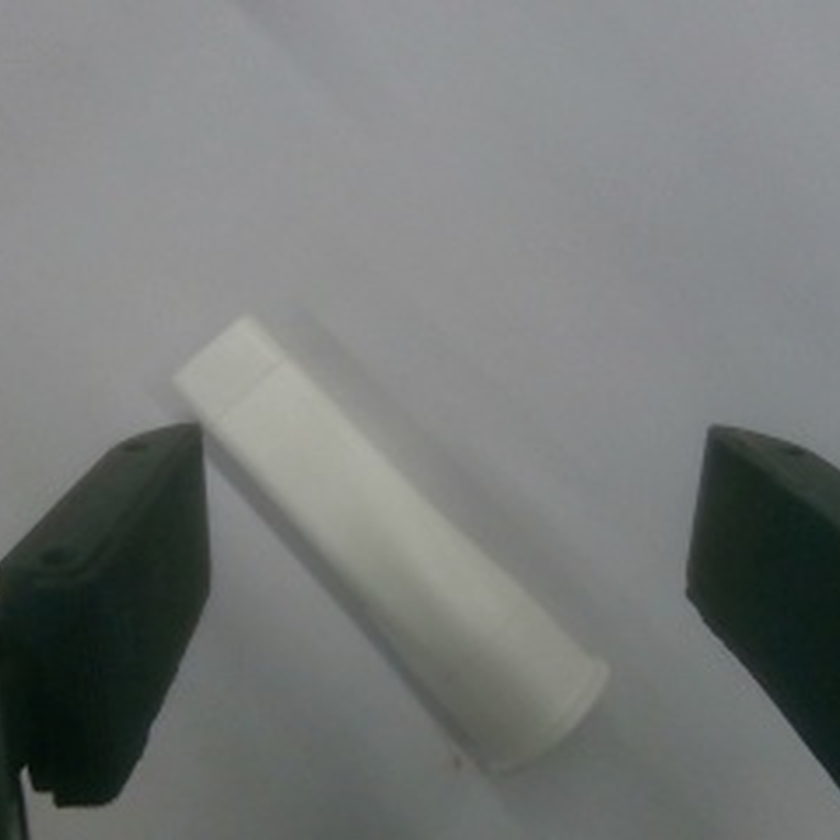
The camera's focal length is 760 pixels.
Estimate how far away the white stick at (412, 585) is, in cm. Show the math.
Actual span: about 8.8 cm
Opposite edges: (191, 366), (564, 735)
Apparent span = sqrt((564 - 191)^2 + (735 - 366)^2) = 525 px
Depth = focal length * actual span / apparent span = 760 * 8.8 / 525 = 12.7 cm
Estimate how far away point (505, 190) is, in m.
0.163
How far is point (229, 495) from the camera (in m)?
0.152
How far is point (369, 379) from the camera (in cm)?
15.6
